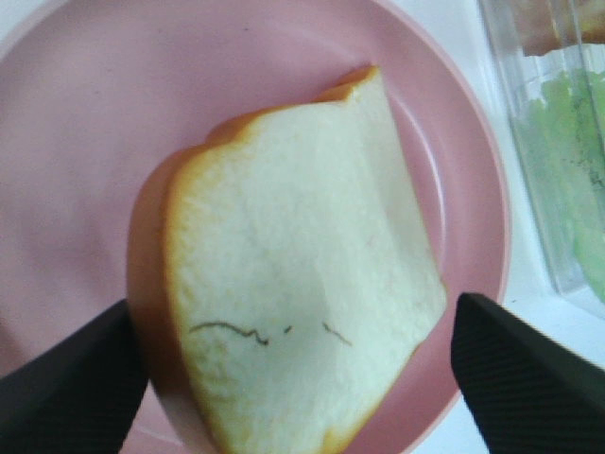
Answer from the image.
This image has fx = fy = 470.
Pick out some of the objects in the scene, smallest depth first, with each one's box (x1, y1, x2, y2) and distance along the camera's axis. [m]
1. pink plate: [0, 0, 509, 454], 0.171 m
2. clear plastic container: [481, 0, 605, 318], 0.195 m
3. green lettuce: [515, 70, 605, 302], 0.209 m

